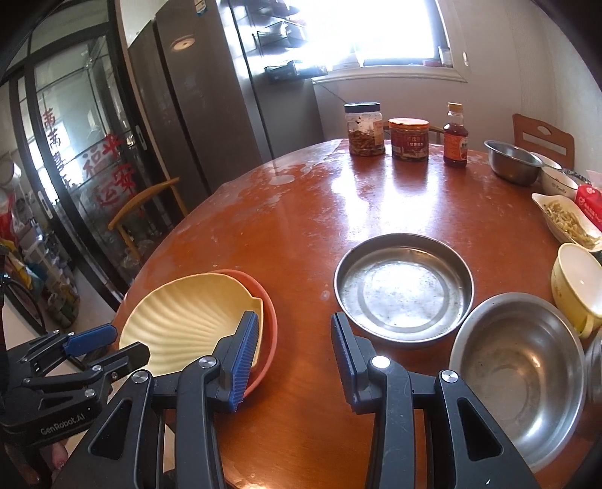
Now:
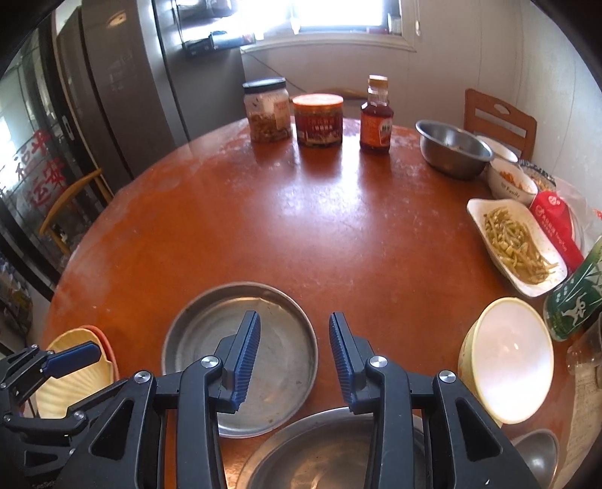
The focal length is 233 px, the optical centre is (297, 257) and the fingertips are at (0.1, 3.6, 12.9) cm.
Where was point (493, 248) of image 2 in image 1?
[554, 225]
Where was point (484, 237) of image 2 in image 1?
[546, 218]
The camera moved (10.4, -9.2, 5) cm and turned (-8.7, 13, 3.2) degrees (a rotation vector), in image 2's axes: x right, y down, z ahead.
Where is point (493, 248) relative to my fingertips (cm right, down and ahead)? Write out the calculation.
Match in image 1: (554, 225)
Lens distortion: too large to triangulate
Estimated depth ≈ 20.0 cm
Right of the camera ≈ 23.1 cm
Down from the camera ≈ -1.0 cm
From the fingertips = (right, down, depth) - fingertips = (23.1, -1.0, 20.0) - (0.1, 3.6, 12.9) = (23.0, -4.6, 7.1) cm
If I closed now, would that point be between the fingertips? no
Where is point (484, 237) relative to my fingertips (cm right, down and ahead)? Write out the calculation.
Match in image 1: (546, 218)
Lens distortion: too large to triangulate
Estimated depth ≈ 21.0 cm
Right of the camera ≈ 22.4 cm
Down from the camera ≈ -2.4 cm
From the fingertips = (right, down, depth) - fingertips = (22.4, -2.4, 21.0) - (0.1, 3.6, 12.9) = (22.3, -6.0, 8.1) cm
If I closed now, would that point be between the fingertips? no
